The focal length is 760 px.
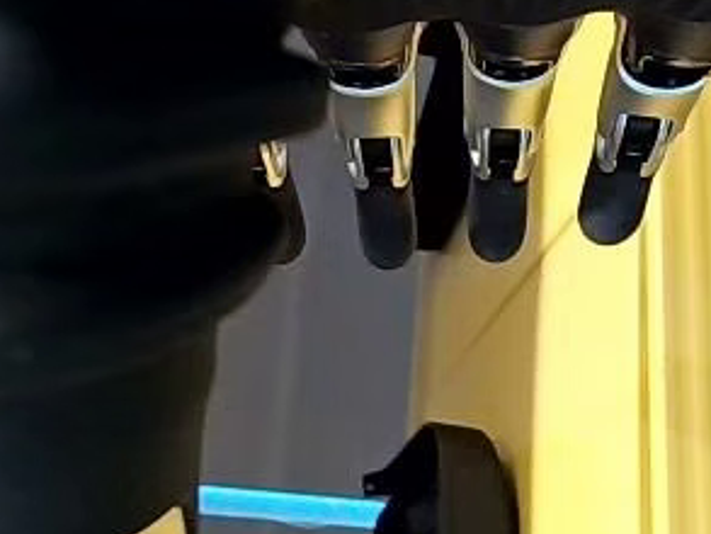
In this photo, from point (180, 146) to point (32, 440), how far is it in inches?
0.98

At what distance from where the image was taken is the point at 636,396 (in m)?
0.23

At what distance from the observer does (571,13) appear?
0.09m

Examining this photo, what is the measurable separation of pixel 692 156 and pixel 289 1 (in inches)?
8.68

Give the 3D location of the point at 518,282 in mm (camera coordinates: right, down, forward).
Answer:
(84, 8, 390)

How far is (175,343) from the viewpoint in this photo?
63 mm

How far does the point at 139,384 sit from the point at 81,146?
0.02 metres

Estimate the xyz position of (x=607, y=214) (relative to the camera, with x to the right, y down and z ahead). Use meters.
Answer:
(0.053, -0.011, 0.157)

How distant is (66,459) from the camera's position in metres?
0.06

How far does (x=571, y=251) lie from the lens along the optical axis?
1.033 feet

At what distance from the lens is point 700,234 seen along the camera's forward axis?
0.24 metres

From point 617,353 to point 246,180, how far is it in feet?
0.70

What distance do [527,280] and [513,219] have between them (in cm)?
19.5

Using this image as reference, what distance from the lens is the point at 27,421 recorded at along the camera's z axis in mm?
60

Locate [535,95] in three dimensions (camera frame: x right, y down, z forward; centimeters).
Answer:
(3.5, -3.3, 15.1)

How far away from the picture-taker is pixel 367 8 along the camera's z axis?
3.54 inches

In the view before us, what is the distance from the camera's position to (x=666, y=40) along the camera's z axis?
111mm

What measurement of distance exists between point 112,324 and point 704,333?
208 millimetres
